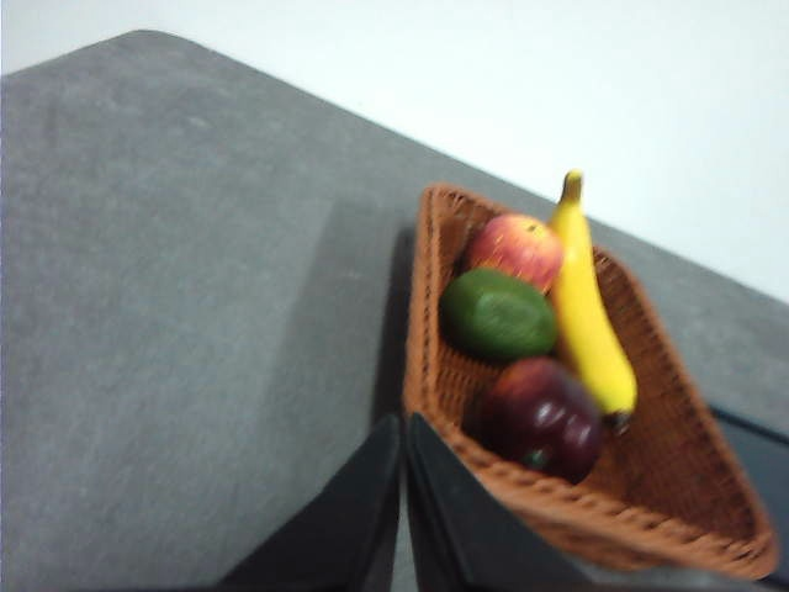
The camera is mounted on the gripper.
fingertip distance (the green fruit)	234 millimetres
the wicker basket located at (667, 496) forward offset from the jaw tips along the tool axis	153 millimetres
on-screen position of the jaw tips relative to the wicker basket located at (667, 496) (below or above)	Above
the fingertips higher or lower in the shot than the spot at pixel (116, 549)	Higher
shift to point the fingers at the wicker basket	Right by 148 millimetres; down by 146 millimetres
